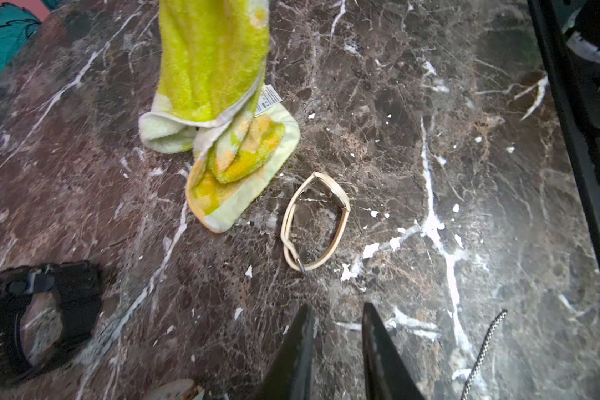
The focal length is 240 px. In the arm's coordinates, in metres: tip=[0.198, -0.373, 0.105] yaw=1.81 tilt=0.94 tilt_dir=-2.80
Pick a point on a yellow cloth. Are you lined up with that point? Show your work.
Yellow cloth: at (213, 65)
Spot straight below the gripper: (353, 311)
Offset right in the image ≈ -0.096 m
Offset up in the image ≈ 0.160 m
Image right, in the arm's axes = (cos(yaw), sin(yaw)) = (cos(1.81), sin(1.81)) = (-0.237, 0.972)
Image up, in the arm's axes = (-sin(yaw), cos(yaw)) = (-0.972, -0.237)
Move = offset right × image right + offset up × image up = -0.096 × (-0.237, 0.972) + 0.160 × (-0.972, -0.237) = (-0.133, -0.131) m
Goal = tip + move = (0.198, -0.373) + (-0.133, -0.131) = (0.065, -0.504) m
Distance to move = √((-0.133)² + (-0.131)²) = 0.187 m
Lined up (within 0.02 m)? 0.187 ≥ 0.02, so no
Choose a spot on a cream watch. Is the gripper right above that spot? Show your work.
Cream watch: at (315, 220)
Spot straight below the gripper: (353, 311)
Offset right in the image ≈ -0.030 m
Offset up in the image ≈ 0.066 m
Image right, in the arm's axes = (cos(yaw), sin(yaw)) = (cos(1.81), sin(1.81)) = (-0.237, 0.972)
Image up, in the arm's axes = (-sin(yaw), cos(yaw)) = (-0.972, -0.237)
Move = offset right × image right + offset up × image up = -0.030 × (-0.237, 0.972) + 0.066 × (-0.972, -0.237) = (-0.057, -0.045) m
Goal = tip + move = (0.198, -0.373) + (-0.057, -0.045) = (0.141, -0.418) m
Distance to move = √((-0.057)² + (-0.045)²) = 0.073 m
Lined up (within 0.02 m)? 0.073 ≥ 0.02, so no
